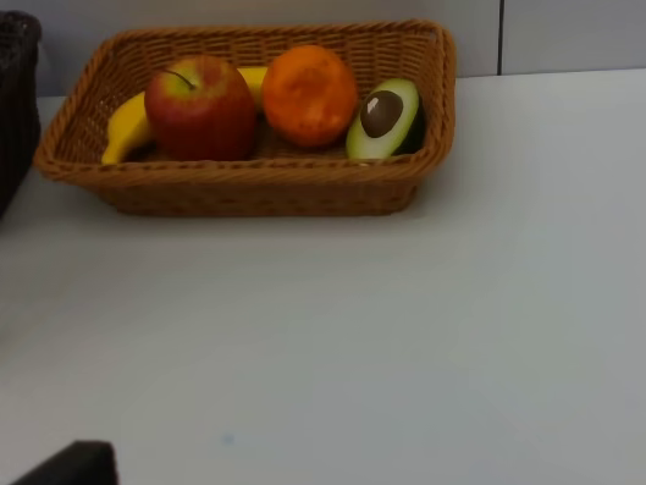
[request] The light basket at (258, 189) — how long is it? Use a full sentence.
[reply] Along its longest axis, the light basket at (258, 189) measures 29.3 cm.
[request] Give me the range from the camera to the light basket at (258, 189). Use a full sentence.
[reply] The distance from the camera to the light basket at (258, 189) is 51.6 cm.
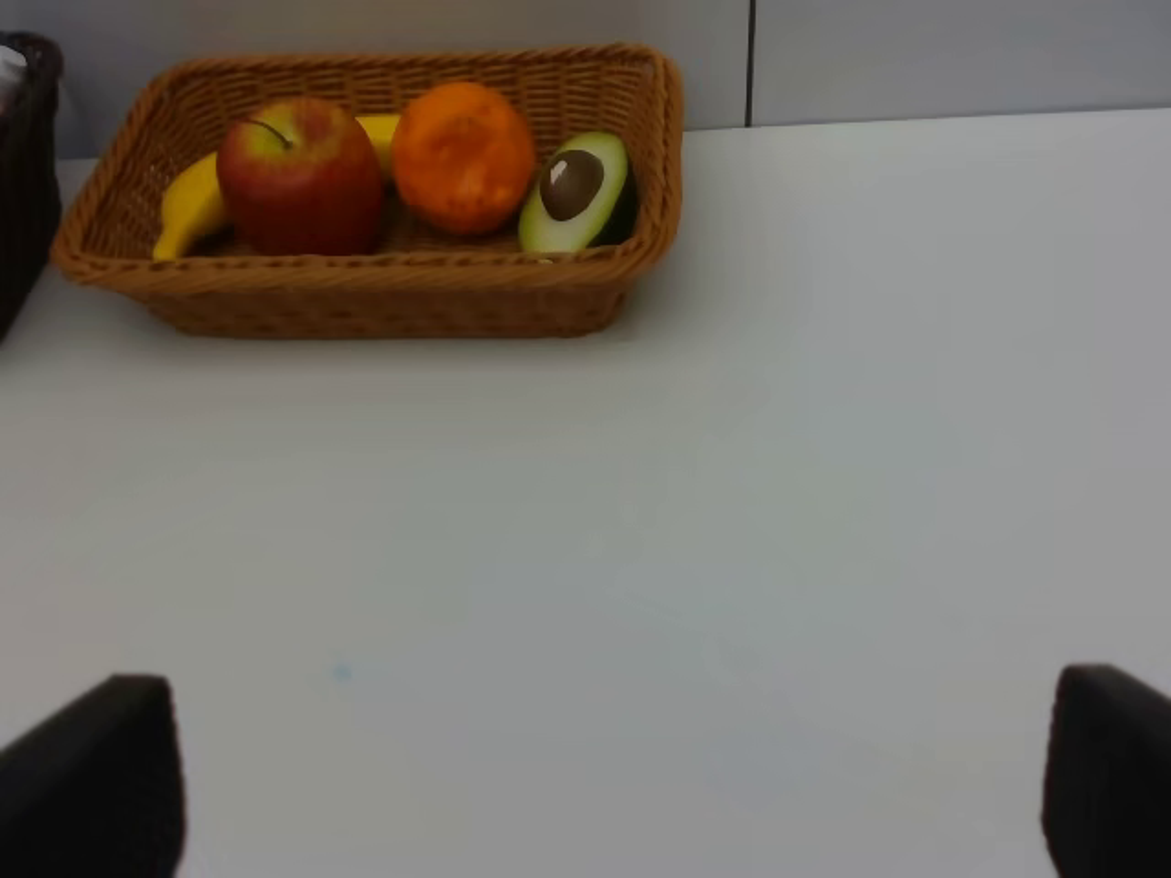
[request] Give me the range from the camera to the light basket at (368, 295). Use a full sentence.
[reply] The distance from the camera to the light basket at (368, 295) is 51.2 cm.
